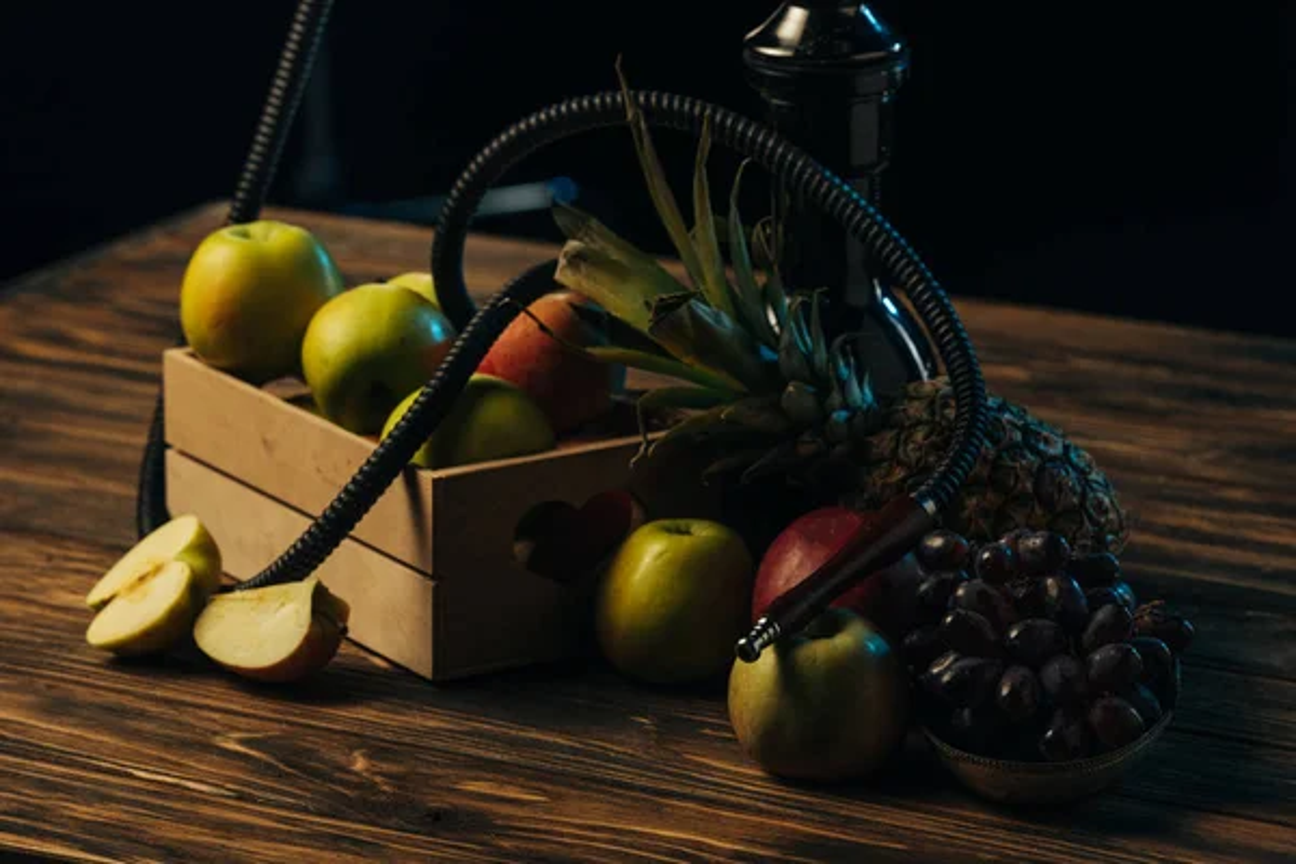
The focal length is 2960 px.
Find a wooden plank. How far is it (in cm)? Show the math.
Position in the image: (344, 571)
Opposite edges: (167, 471), (437, 657)
Span in pixels = sqrt((437 - 167)^2 + (657 - 471)^2) = 328 px
Actual span: about 16.2 cm
Depth = focal length * actual span / span in pixels = 2960 * 16.2 / 328 = 146.2 cm
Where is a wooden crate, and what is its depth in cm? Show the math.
Position in the image: (405, 538)
Opposite edges: (167, 439), (586, 595)
Span in pixels = sqrt((586 - 167)^2 + (595 - 439)^2) = 447 px
Actual span: about 21.6 cm
Depth = focal length * actual span / span in pixels = 2960 * 21.6 / 447 = 143.0 cm
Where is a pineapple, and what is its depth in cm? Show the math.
Position in the image: (806, 381)
Opposite edges: (556, 217), (1117, 549)
Span in pixels = sqrt((1117 - 556)^2 + (549 - 217)^2) = 652 px
Actual span: about 31.9 cm
Depth = focal length * actual span / span in pixels = 2960 * 31.9 / 652 = 144.8 cm
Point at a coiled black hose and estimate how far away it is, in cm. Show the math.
Position in the image: (534, 286)
Opposite edges: (243, 584), (903, 240)
Span in pixels = sqrt((903 - 243)^2 + (584 - 240)^2) = 744 px
Actual span: about 35.3 cm
Depth = focal length * actual span / span in pixels = 2960 * 35.3 / 744 = 140.4 cm
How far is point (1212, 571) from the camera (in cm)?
155.8
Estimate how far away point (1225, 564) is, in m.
1.566
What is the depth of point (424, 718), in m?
1.370
